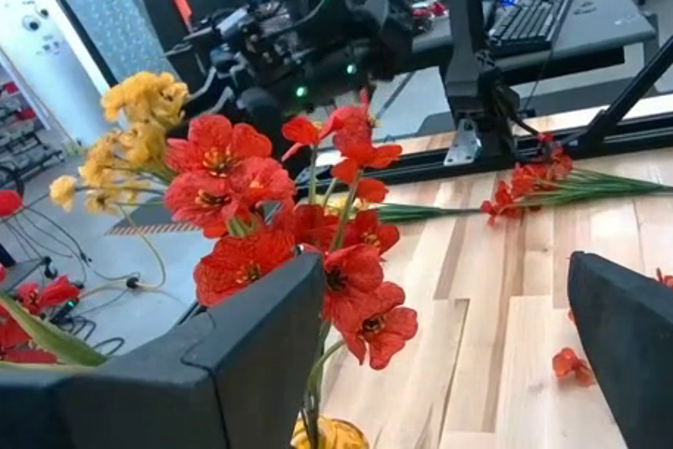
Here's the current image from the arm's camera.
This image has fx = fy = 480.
If someone wrongly assumed the red-orange flower located at [382, 330] and the yellow vase were equally far from the camera, would they overestimate or underestimate how big the red-orange flower located at [382, 330] is compared with the yellow vase?
Answer:
overestimate
Would an arrow drawn from the gripper pointing away from the yellow vase aim to the left or right?
Answer:
right
